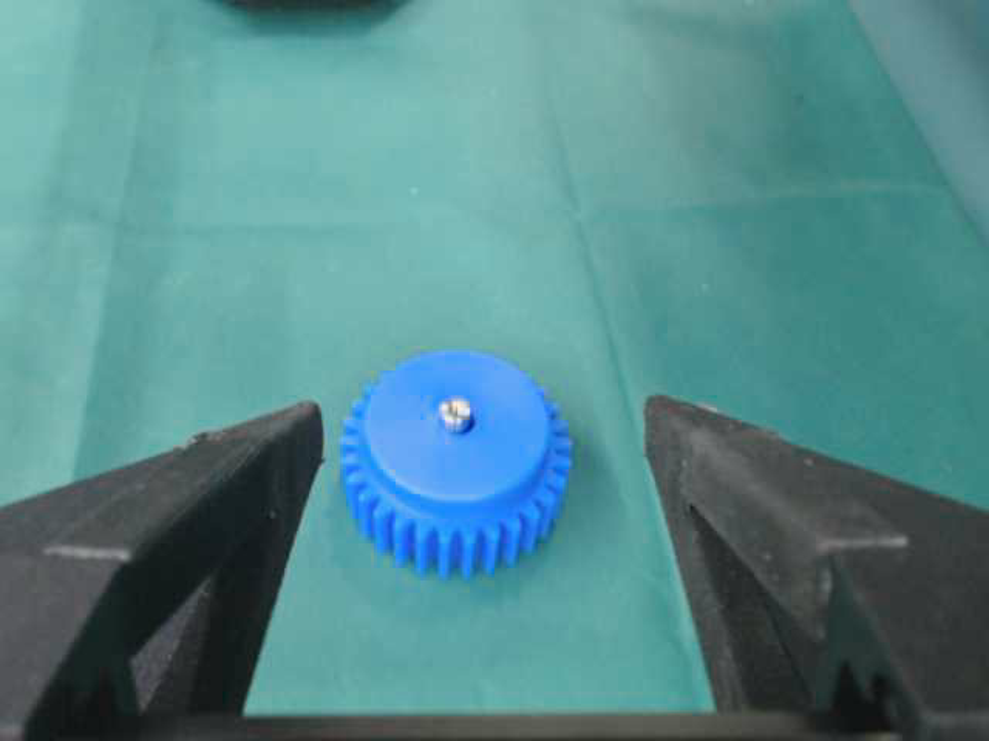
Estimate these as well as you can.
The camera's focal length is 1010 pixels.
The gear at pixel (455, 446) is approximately 3.6 inches in width.
